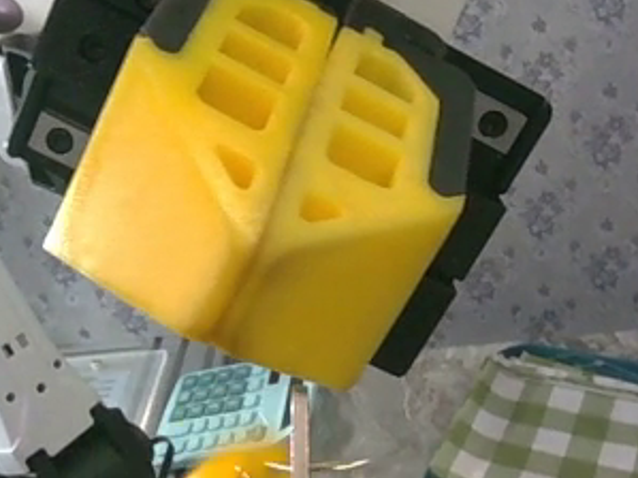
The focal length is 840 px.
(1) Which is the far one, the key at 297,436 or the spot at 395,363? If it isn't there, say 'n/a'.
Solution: Farther: the spot at 395,363
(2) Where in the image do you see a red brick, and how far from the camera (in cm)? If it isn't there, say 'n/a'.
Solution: n/a
